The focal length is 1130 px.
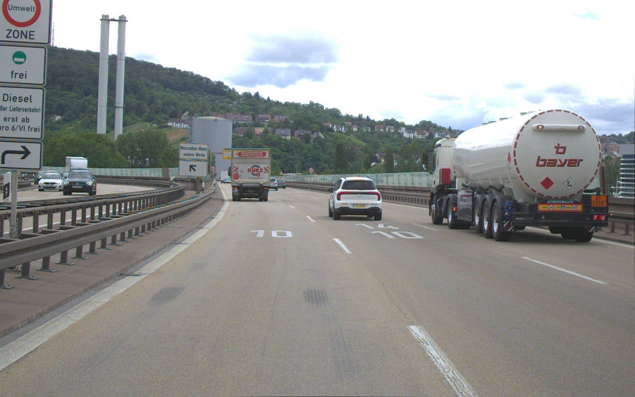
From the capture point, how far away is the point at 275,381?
349 inches

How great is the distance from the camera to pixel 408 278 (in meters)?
18.4

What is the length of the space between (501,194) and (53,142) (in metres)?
18.3

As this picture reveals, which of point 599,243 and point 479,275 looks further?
point 599,243

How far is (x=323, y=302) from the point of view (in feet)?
47.9

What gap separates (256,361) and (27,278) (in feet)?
22.1

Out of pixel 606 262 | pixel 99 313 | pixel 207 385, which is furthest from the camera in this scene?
pixel 606 262

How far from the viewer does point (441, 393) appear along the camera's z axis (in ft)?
27.5

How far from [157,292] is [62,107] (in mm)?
2972

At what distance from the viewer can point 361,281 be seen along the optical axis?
1776 cm

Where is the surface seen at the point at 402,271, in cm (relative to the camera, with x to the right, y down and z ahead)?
(152, 134, 1974)

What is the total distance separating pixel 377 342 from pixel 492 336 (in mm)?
1329

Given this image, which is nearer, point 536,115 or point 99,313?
point 99,313

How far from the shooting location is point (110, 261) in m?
19.5

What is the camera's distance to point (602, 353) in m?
10.5

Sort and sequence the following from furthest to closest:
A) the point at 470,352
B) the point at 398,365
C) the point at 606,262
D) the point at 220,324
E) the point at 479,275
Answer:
1. the point at 606,262
2. the point at 479,275
3. the point at 220,324
4. the point at 470,352
5. the point at 398,365

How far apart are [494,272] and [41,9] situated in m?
8.96

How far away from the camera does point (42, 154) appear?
1601 cm

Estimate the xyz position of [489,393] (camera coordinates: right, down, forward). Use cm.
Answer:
(129, 146, 839)

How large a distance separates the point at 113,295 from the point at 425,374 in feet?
22.5

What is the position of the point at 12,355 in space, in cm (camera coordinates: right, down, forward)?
(-265, 140, 990)

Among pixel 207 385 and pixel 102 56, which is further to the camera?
pixel 102 56

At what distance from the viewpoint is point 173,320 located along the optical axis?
493 inches
